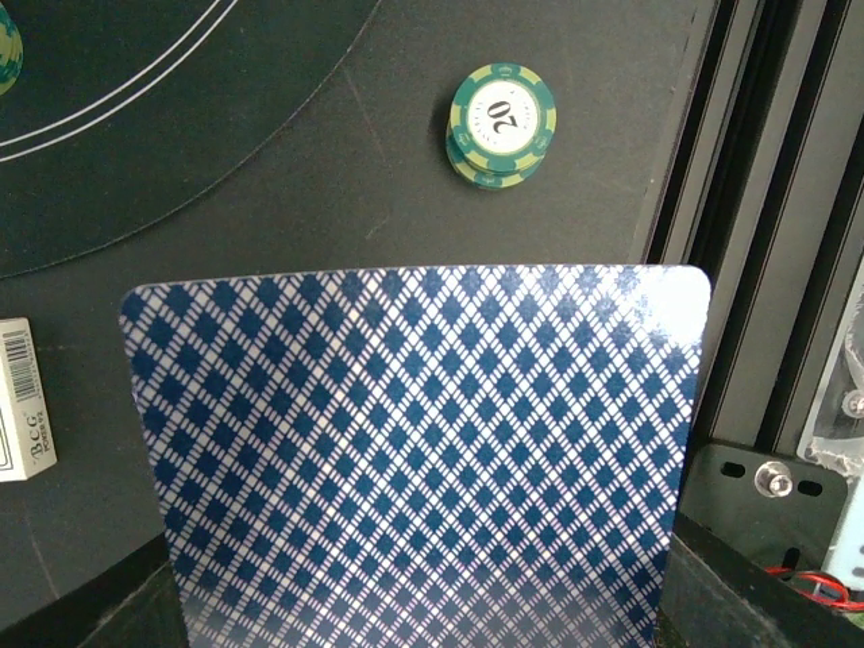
Query: Suppose the green chip at [502, 111] and the blue diamond-backed card at [412, 455] were aligned directly in front of the lens, one behind the other. Which would hide the other, the blue diamond-backed card at [412, 455] or the green chip at [502, 111]?
Result: The blue diamond-backed card.
Query: Would the green chip at [502, 111] need a longer hook than the blue diamond-backed card at [412, 455] to pull it in to the camera?
Result: Yes.
